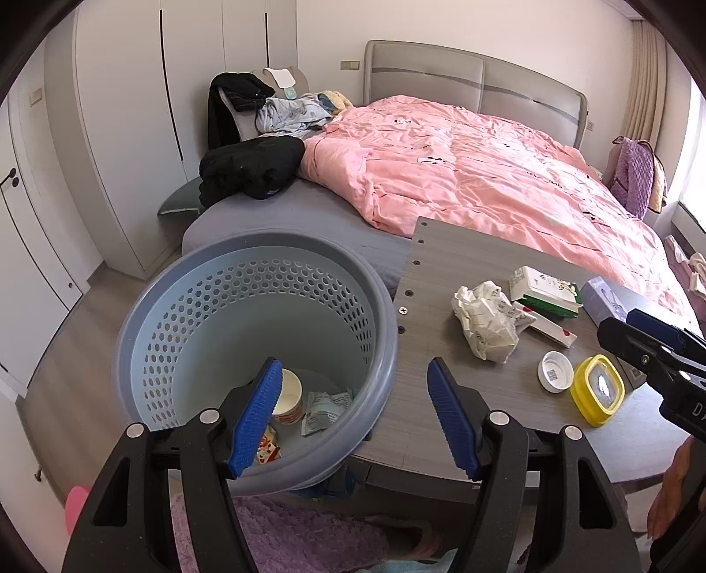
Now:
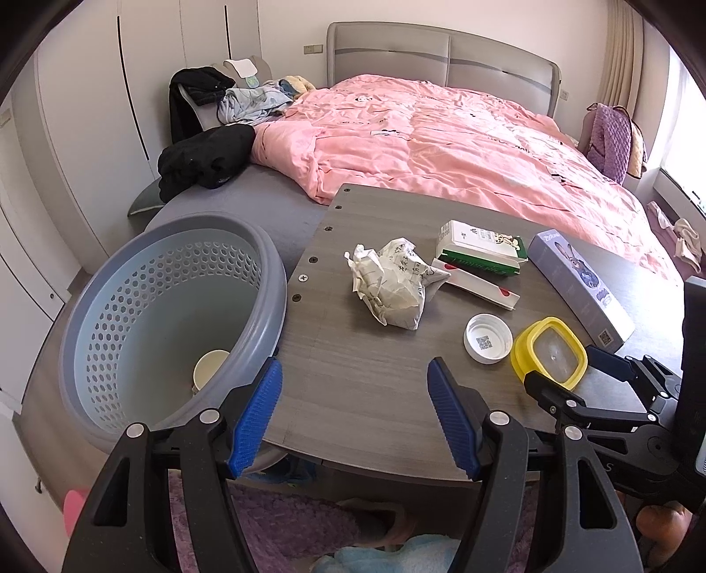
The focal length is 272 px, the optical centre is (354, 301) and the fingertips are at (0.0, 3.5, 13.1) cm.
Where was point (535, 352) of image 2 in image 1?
[589, 384]
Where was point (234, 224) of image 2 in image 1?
[328, 248]
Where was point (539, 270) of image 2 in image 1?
[587, 313]
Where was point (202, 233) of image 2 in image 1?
[282, 251]
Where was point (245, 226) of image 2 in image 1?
[344, 252]
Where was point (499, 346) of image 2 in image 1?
[562, 378]
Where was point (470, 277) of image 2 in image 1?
[541, 318]
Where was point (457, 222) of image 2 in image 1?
[529, 268]
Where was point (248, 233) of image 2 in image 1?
[348, 260]
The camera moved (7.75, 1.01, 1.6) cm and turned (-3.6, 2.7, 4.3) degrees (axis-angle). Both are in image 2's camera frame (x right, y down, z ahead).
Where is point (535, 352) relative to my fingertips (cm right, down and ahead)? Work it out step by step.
Same point in image 1: (589, 384)
Lens distortion: too large to triangulate
Depth by eye ≈ 17.0 cm
Right of the camera ≈ 13.7 cm
Down from the camera ≈ 3.9 cm
Offset = (right, down, depth) - fingertips = (13.7, 3.9, 17.0) - (0.0, 3.5, 13.1) = (13.7, 0.4, 3.9) cm
Would closing now pinch that exact spot? no
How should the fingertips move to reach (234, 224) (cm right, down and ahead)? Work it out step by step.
Same point in image 1: (328, 248)
Lens distortion: too large to triangulate
Depth by eye ≈ 24.5 cm
Right of the camera ≈ -11.9 cm
Down from the camera ≈ -7.6 cm
Offset = (right, down, depth) - fingertips = (-11.9, -7.6, 24.5) - (0.0, 3.5, 13.1) = (-11.9, -11.1, 11.4) cm
Would closing now pinch that exact spot? no
